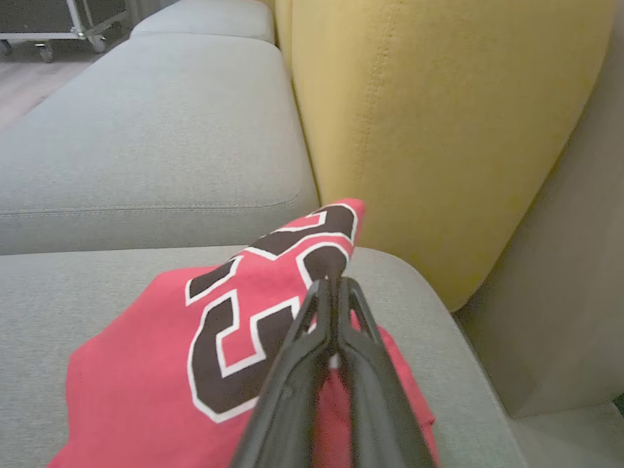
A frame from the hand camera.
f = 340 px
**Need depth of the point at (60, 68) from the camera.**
2257 mm

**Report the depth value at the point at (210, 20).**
1613 mm

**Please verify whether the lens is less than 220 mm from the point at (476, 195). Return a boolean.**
false

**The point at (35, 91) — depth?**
1924 mm

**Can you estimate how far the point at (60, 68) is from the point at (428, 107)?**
2713 mm

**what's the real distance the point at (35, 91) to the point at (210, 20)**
1109 mm

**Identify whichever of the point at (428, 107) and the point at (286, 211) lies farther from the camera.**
the point at (286, 211)

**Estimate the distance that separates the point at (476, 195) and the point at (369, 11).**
257 mm

